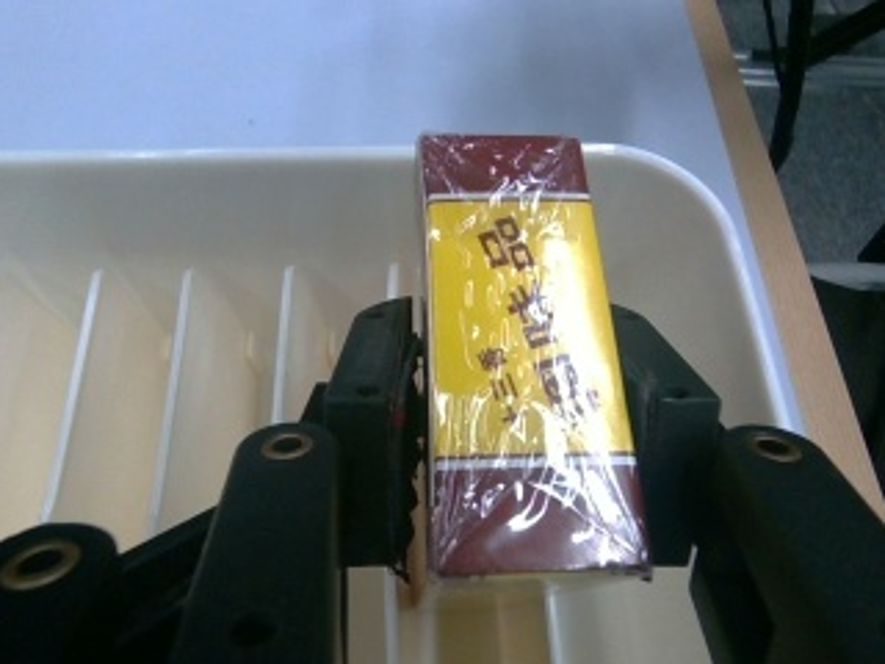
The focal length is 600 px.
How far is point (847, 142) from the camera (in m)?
1.022
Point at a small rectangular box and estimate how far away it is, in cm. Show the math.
Pixel: (532, 355)
Endpoints: (429, 358), (617, 353)
Apparent size = sqrt((617 - 429)^2 + (358 - 353)^2) = 188 px
Physical size ≈ 2.0 cm
Distance = focal length * physical size / apparent size = 600 * 2.0 / 188 = 6.4 cm
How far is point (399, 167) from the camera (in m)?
0.130
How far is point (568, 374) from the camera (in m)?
0.062
